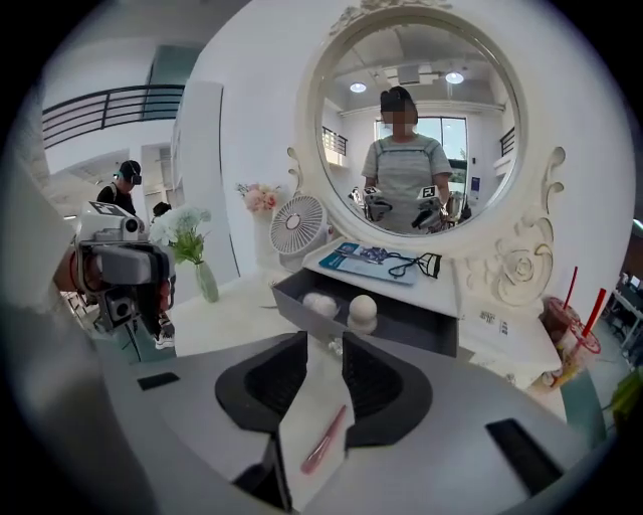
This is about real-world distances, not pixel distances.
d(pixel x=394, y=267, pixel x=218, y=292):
483 mm
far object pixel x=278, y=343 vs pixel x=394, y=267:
Pixel x=394, y=267
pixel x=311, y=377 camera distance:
215 mm
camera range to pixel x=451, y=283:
176 mm
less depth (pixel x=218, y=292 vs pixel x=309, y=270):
Pixel x=309, y=270
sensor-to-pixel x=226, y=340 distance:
276 mm
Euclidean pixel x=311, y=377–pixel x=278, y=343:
195 mm
